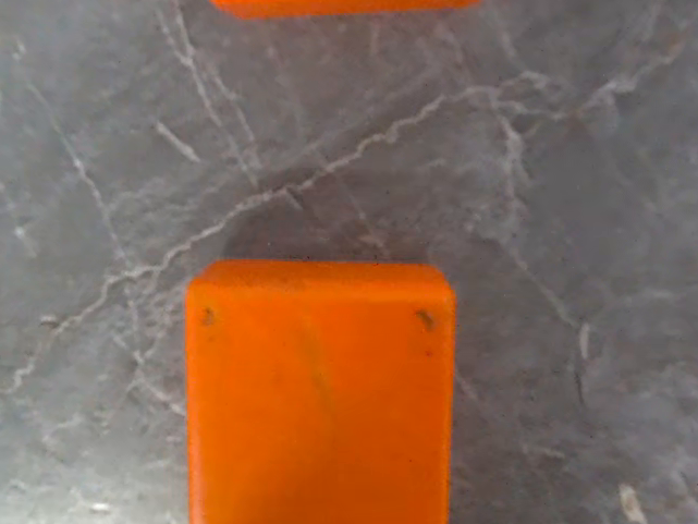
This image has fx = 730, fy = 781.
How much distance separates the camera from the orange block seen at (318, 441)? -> approx. 78 millimeters
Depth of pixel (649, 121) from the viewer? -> approx. 91 millimeters
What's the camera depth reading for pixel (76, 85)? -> approx. 94 millimeters
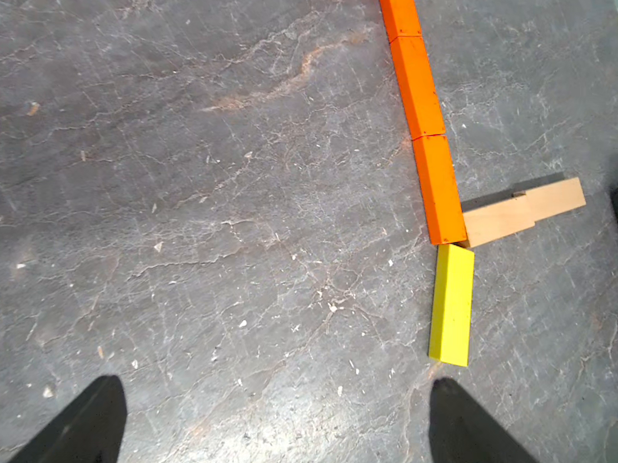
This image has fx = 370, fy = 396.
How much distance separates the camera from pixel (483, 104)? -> approx. 396 millimeters
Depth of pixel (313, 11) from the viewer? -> approx. 308 millimeters
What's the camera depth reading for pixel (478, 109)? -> approx. 391 millimeters
